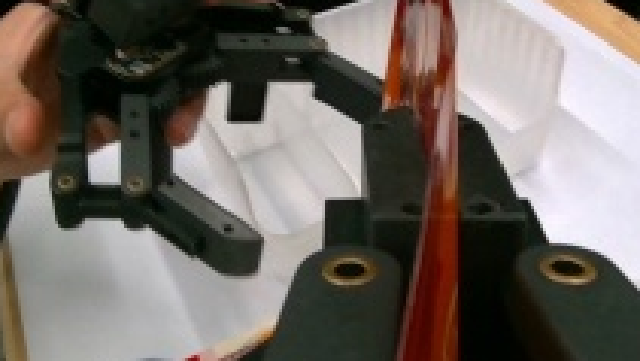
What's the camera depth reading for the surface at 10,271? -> 44.1 cm
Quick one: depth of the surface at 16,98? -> 25.4 cm
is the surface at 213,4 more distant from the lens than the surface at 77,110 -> yes
